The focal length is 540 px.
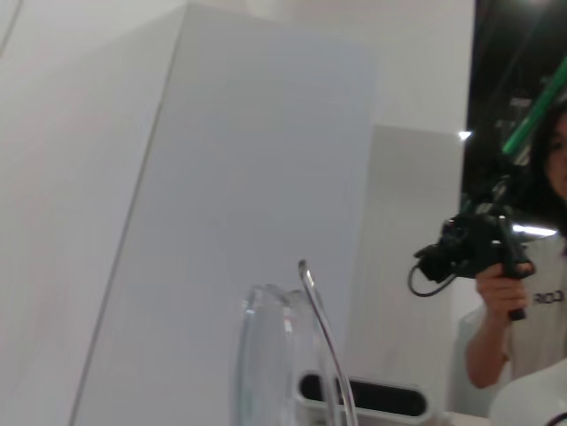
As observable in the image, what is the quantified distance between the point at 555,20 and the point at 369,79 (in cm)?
372.9

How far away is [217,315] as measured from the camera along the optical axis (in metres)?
0.859

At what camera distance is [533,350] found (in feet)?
3.687

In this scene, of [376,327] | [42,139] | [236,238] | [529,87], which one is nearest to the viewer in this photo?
[42,139]

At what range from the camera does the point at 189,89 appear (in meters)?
0.982

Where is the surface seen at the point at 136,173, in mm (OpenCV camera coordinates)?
(-239, -71, 918)

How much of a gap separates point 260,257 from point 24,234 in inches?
14.68

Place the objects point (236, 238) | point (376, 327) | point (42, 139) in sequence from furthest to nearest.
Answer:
point (376, 327)
point (236, 238)
point (42, 139)

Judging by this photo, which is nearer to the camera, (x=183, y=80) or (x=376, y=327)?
(x=183, y=80)

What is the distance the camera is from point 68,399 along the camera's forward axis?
79.2 centimetres

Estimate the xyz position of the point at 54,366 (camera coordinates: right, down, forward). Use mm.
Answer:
(-305, 207, 744)

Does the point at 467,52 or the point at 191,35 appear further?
the point at 467,52

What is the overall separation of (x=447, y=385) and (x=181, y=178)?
1.216m

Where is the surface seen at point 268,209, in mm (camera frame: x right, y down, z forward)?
(-15, -11, 919)

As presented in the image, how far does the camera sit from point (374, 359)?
5.639 ft

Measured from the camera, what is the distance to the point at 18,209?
0.620 m

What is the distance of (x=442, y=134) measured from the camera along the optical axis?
1960mm

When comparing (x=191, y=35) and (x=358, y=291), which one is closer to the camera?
(x=191, y=35)

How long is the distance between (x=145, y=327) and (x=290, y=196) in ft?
1.046

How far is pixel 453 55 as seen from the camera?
2079 millimetres

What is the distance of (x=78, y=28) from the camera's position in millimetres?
685

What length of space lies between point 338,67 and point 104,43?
17.15 inches

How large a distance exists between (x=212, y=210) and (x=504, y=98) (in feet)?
15.390
